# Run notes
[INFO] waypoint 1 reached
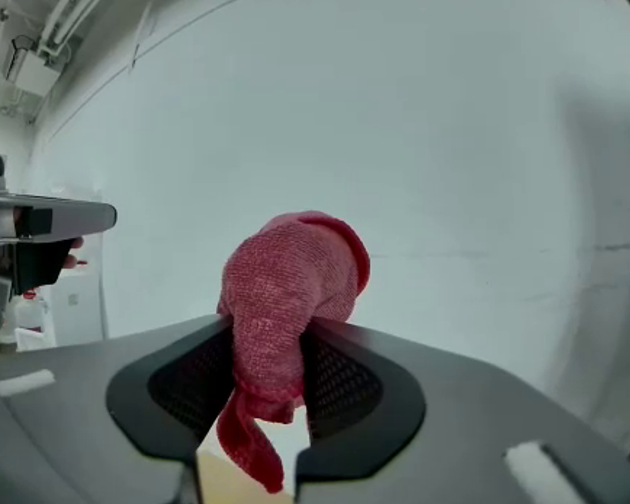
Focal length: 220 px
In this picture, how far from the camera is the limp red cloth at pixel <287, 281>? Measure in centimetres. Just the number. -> 9.3
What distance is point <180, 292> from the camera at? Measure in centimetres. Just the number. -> 68.6
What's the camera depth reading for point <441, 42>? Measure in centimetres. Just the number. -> 40.8
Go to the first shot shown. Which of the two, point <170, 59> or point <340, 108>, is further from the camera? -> point <170, 59>
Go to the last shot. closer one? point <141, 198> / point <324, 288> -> point <324, 288>
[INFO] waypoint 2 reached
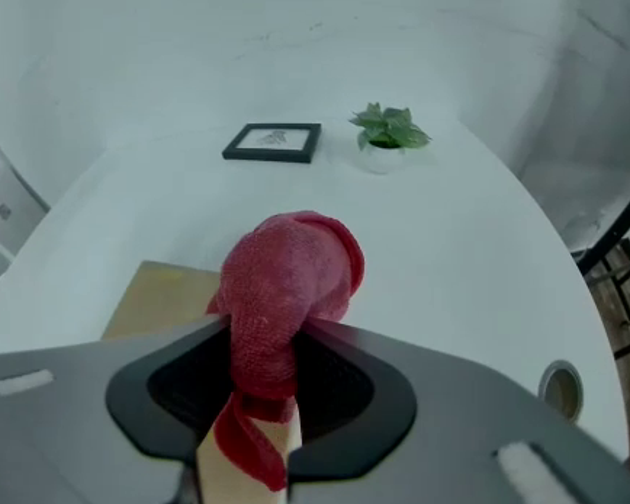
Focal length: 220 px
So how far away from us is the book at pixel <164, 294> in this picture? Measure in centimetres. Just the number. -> 14.8
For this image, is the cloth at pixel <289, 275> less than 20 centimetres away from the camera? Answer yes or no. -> Yes.
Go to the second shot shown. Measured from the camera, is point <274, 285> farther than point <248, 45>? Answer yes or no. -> No.
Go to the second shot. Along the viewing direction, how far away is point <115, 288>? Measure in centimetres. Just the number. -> 19.2
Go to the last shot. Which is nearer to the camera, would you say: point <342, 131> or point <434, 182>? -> point <434, 182>
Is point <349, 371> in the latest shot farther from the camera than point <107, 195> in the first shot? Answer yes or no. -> No.
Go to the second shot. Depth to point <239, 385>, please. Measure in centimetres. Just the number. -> 9.2
